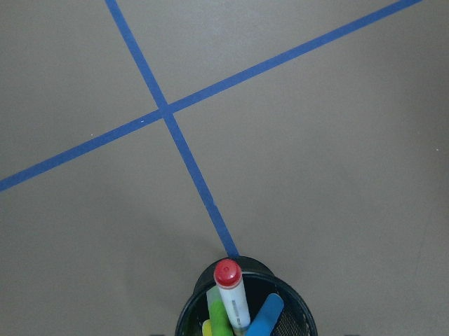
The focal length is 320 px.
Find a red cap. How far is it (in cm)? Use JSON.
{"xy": [228, 271], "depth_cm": 17.9}
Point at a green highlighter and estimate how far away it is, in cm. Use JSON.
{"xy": [215, 318], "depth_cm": 24.2}
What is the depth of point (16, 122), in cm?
31.4
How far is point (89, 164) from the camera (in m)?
0.311
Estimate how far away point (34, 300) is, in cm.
29.2
